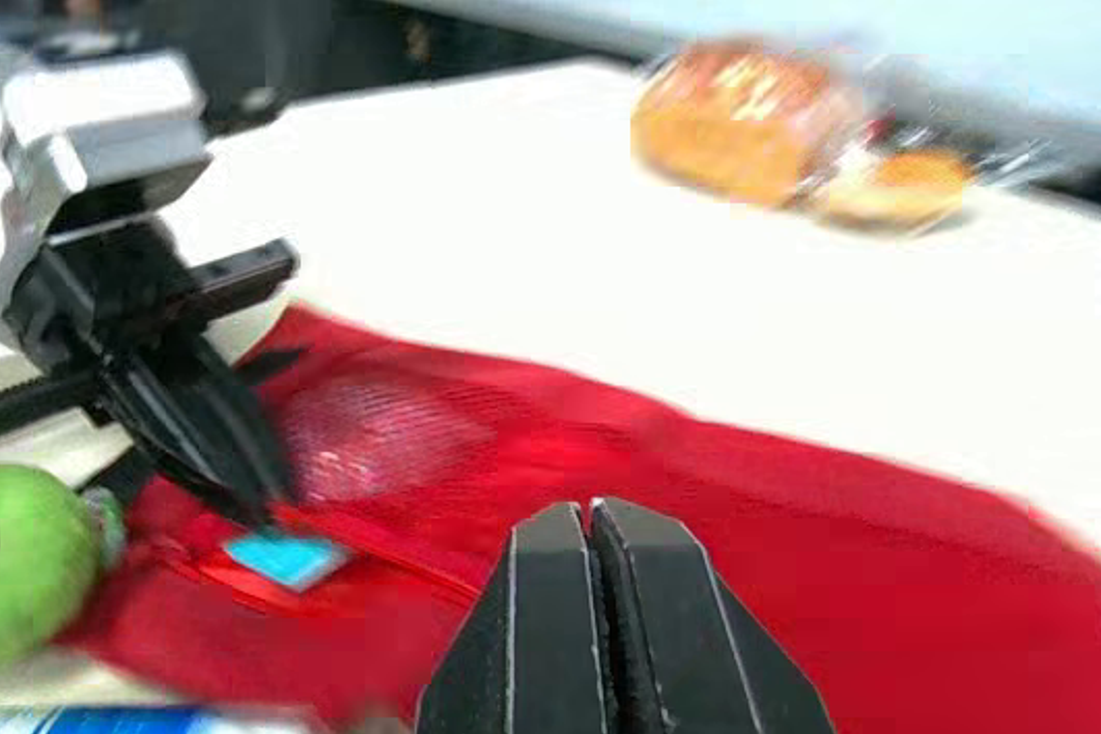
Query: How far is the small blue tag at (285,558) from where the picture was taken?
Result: 8.7 in.
